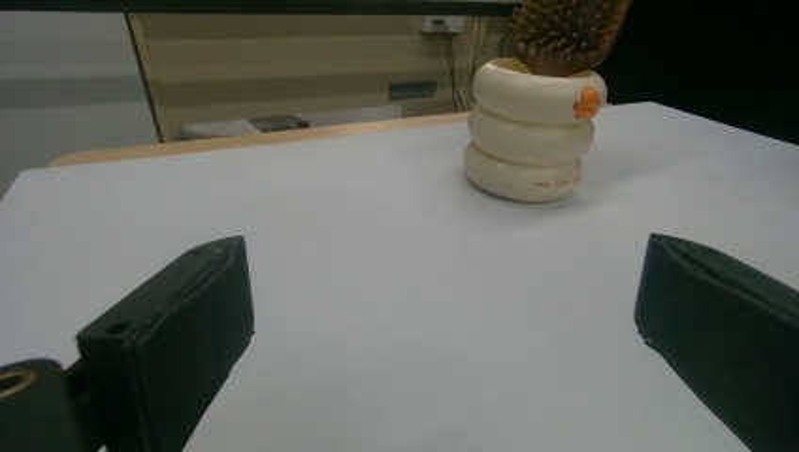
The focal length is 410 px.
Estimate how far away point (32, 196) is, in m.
0.30
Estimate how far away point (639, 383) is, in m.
0.19
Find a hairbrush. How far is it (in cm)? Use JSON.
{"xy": [564, 31], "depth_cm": 30.4}
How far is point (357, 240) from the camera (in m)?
0.28
